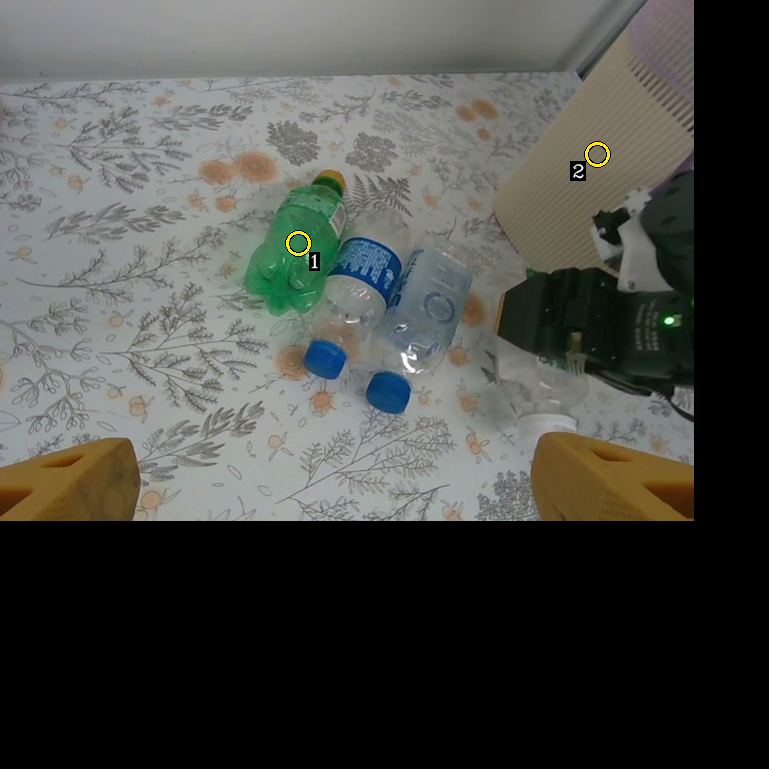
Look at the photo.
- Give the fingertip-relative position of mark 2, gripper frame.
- right: 23.3 cm / up: 0.1 cm / forward: 34.9 cm
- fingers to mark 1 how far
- 26.8 cm
